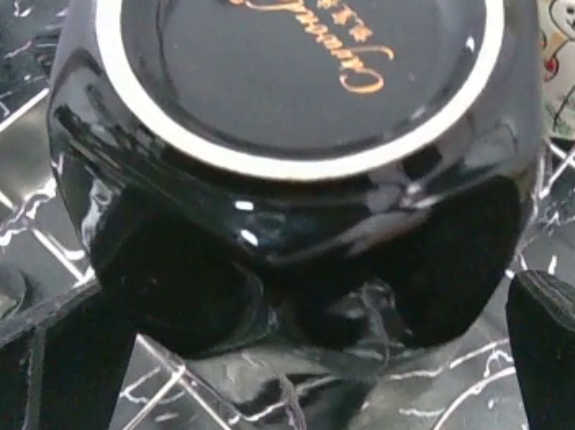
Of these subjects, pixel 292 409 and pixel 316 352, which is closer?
pixel 316 352

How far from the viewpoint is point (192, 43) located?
3.32 inches

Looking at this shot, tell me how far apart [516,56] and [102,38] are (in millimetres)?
53

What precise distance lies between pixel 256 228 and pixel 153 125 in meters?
0.017

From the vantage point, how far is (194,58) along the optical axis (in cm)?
8.3

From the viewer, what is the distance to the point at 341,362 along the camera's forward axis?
0.096m

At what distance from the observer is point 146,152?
0.079m

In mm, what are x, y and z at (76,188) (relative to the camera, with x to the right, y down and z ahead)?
(-28, -4, 89)

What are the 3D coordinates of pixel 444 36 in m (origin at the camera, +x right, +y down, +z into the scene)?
(0.021, -0.023, 0.083)

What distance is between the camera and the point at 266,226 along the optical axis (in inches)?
3.02

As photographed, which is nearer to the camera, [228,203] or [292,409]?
[228,203]

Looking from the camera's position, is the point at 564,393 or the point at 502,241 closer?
the point at 502,241

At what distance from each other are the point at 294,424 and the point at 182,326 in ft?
0.417

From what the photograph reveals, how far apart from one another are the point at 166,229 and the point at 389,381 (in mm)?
149

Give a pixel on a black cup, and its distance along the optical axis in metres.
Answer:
[300, 56], 0.083 metres

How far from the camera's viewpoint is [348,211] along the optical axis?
76mm

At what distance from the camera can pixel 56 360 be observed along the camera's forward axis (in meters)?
0.111

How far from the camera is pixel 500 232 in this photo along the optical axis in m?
0.084
